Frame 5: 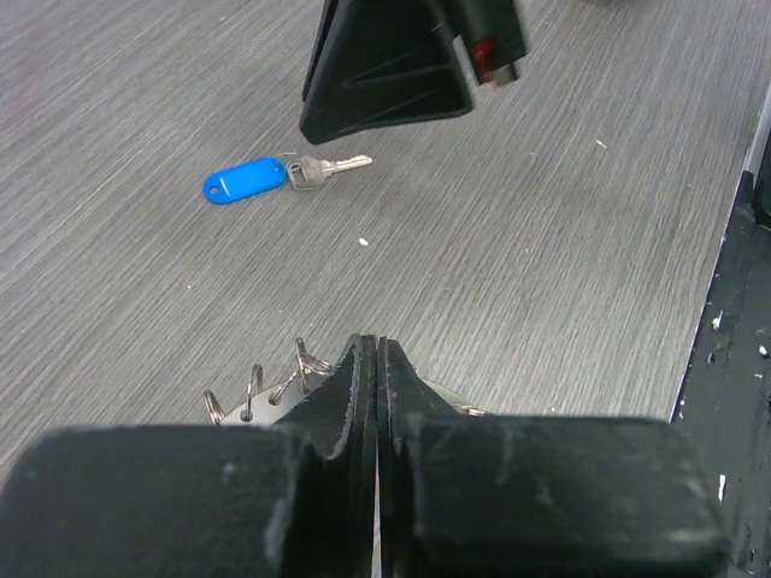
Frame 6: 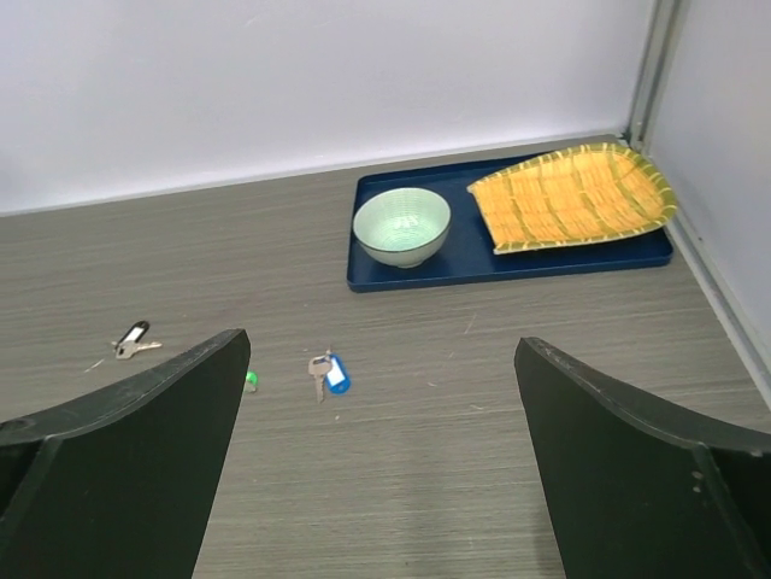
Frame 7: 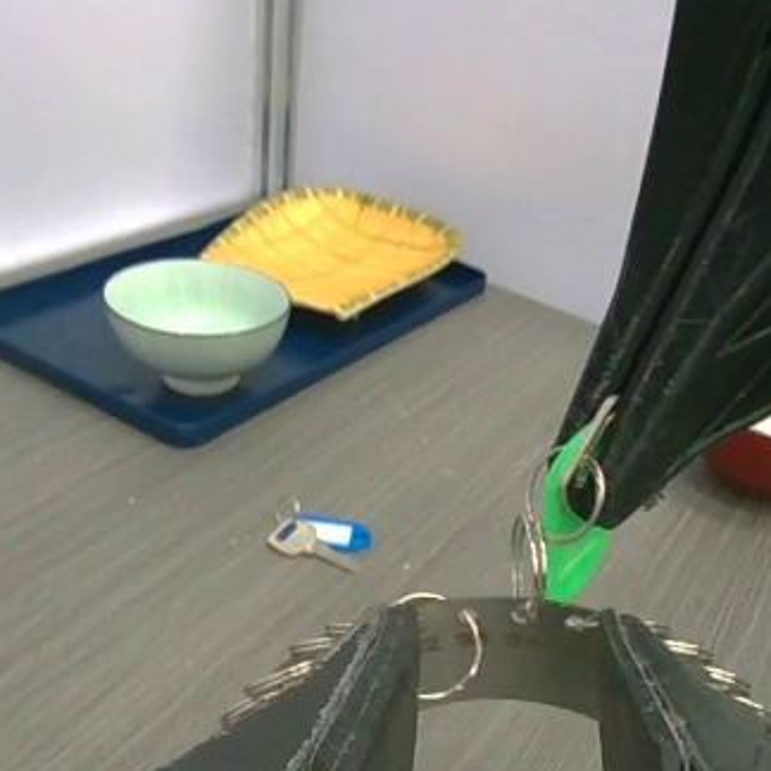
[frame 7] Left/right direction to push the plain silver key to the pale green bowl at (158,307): left.
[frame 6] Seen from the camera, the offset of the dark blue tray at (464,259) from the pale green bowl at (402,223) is 71mm to the right, 43mm down and 12mm back.
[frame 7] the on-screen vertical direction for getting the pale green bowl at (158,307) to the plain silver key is down
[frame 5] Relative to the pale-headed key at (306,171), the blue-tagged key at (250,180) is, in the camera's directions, 31mm to the left, 8mm down and 12mm back.
